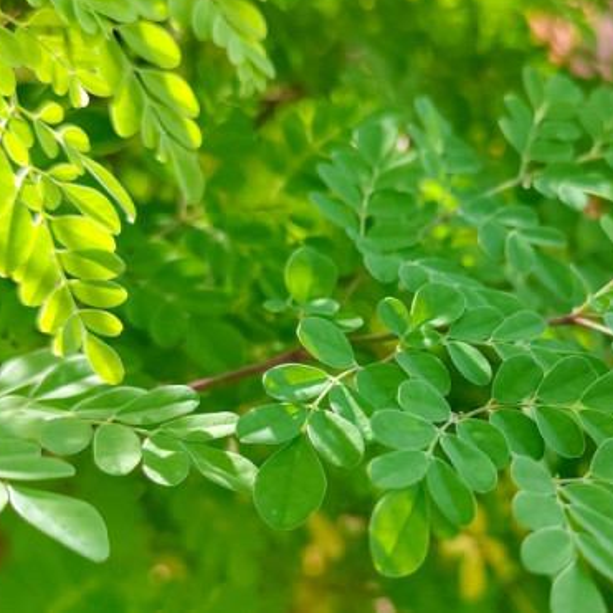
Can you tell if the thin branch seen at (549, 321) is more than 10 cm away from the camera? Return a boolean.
True
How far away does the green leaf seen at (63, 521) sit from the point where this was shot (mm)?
272 mm
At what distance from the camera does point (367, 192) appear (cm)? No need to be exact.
39 cm
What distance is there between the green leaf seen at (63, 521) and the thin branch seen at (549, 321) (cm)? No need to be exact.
14 cm
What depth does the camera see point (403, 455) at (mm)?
288 mm
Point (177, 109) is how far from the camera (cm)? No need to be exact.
34 cm
